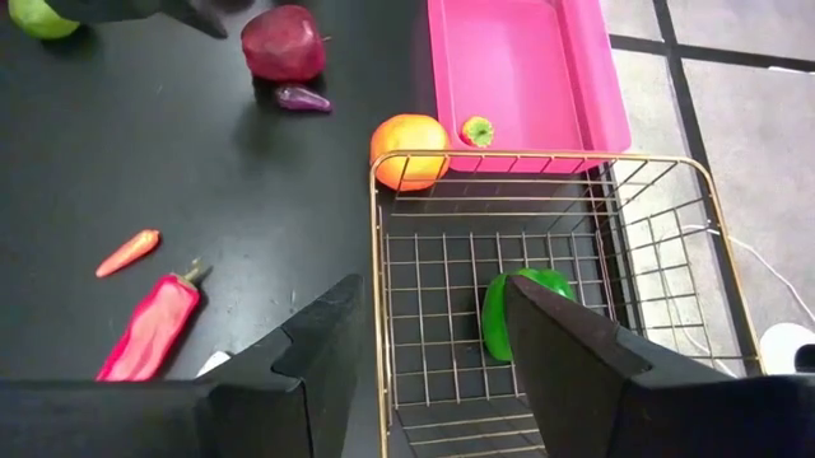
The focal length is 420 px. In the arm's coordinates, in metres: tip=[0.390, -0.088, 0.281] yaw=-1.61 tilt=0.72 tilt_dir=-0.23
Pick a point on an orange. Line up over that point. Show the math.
Orange: pixel (409, 131)
Spot straight below the gripper: (366, 352)
Gap right in the image: about 0.027 m
Gap up in the image: about 0.182 m
Image right, in the arm's axes = (cos(yaw), sin(yaw)) = (cos(-1.61), sin(-1.61)) = (-0.039, -0.999)
Image up, in the arm's axes = (-sin(yaw), cos(yaw)) = (0.999, -0.039)
Move = gap right * image right + gap up * image up = 0.027 * (-0.039, -0.999) + 0.182 * (0.999, -0.039) = (0.181, -0.034) m
Target = tip + move = (0.390, -0.088) + (0.181, -0.034) = (0.571, -0.122) m
Length of the move = sqrt(0.181^2 + (-0.034)^2) = 0.184 m
Lined up before moving (within 0.02 m)? 0.184 >= 0.02, so no
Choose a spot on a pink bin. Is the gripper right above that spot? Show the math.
Pink bin: pixel (525, 74)
Spot straight below the gripper: (366, 352)
Gap right in the image: about 0.177 m
Gap up in the image: about 0.316 m
Image right, in the arm's axes = (cos(yaw), sin(yaw)) = (cos(-1.61), sin(-1.61)) = (-0.039, -0.999)
Image up, in the arm's axes = (-sin(yaw), cos(yaw)) = (0.999, -0.039)
Move = gap right * image right + gap up * image up = 0.177 * (-0.039, -0.999) + 0.316 * (0.999, -0.039) = (0.309, -0.189) m
Target = tip + move = (0.390, -0.088) + (0.309, -0.189) = (0.699, -0.277) m
Length of the move = sqrt(0.309^2 + (-0.189)^2) = 0.362 m
Lined up (within 0.02 m)? 0.362 >= 0.02, so no
